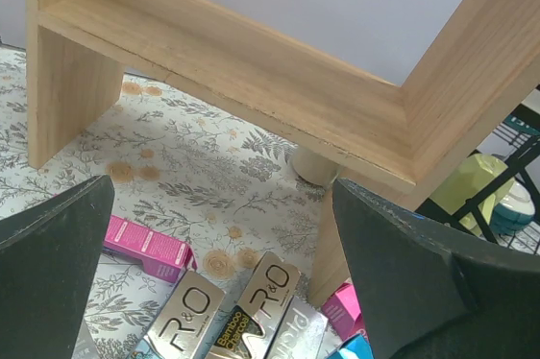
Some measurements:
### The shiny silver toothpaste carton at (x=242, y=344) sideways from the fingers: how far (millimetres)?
right: 18

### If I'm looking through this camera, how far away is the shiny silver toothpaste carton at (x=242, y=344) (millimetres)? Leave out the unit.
346

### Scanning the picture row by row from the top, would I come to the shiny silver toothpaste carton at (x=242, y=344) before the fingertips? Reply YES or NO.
NO

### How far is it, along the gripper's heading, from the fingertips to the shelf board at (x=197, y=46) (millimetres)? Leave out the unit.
235

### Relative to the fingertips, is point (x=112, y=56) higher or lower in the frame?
higher

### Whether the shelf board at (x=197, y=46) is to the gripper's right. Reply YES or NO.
NO

